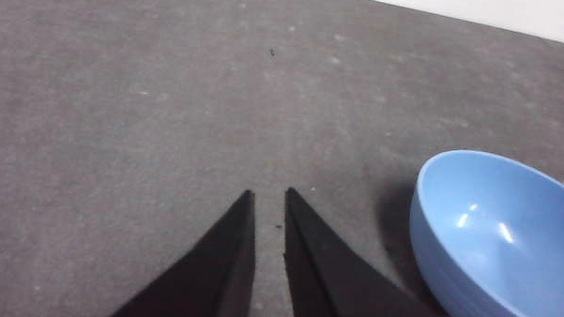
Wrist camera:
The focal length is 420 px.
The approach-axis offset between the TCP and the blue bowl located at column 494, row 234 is 5.4 inches.
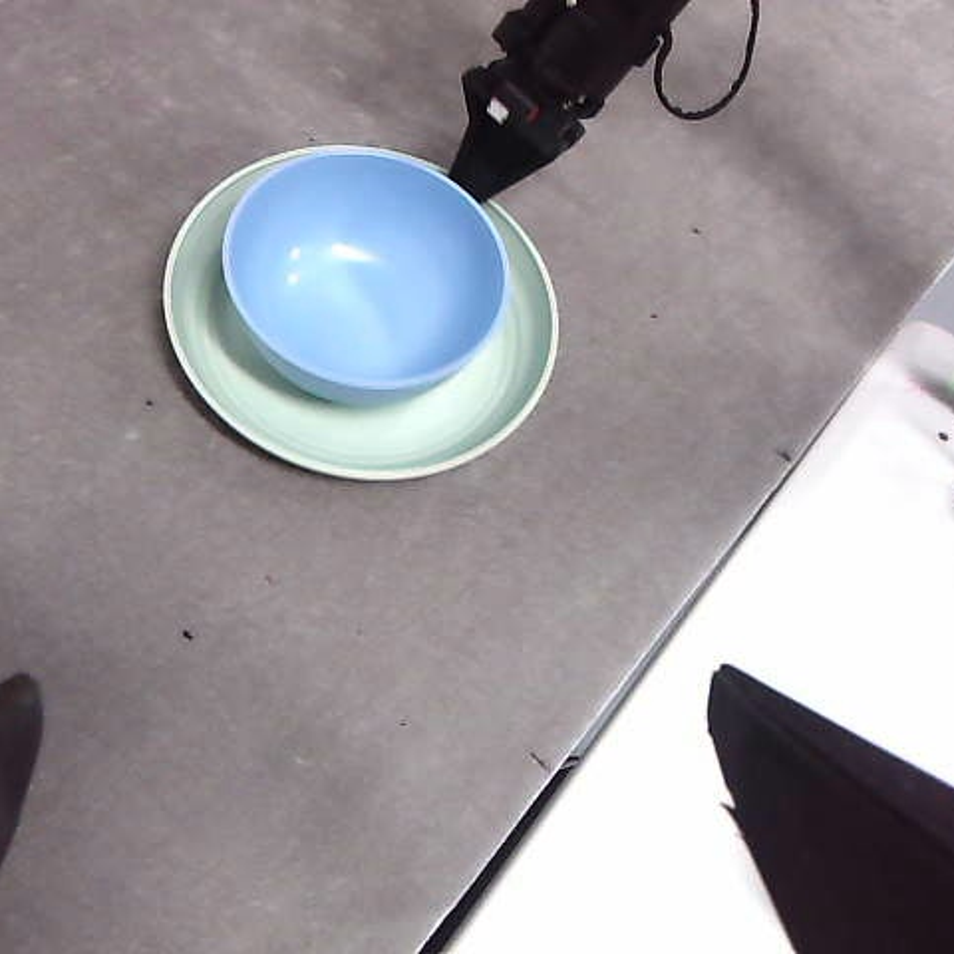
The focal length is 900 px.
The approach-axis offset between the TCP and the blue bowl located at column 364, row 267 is 15.9 inches.
